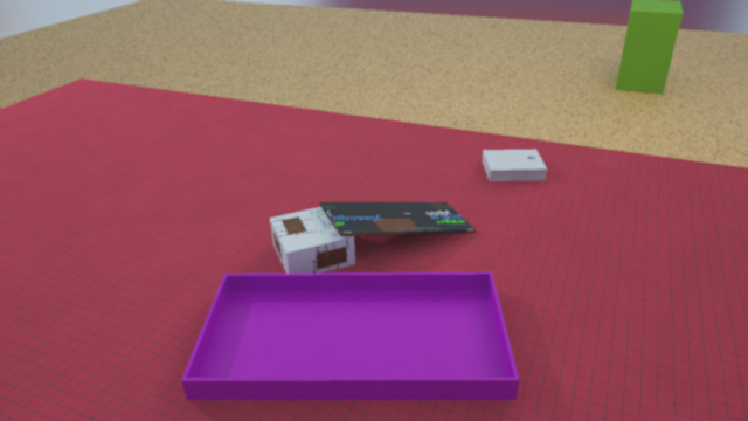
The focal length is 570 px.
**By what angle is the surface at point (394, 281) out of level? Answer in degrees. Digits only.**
89

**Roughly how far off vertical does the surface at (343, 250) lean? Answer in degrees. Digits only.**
0

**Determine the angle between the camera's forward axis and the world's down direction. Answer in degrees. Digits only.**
59

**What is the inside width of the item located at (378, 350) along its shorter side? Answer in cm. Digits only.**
13.5

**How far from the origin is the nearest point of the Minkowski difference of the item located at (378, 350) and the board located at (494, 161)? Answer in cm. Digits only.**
23.6

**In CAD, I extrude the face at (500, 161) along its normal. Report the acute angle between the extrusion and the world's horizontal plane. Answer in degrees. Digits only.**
90

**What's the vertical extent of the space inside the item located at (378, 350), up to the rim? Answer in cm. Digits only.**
2.0

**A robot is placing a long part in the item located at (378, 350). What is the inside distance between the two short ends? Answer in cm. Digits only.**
26.4

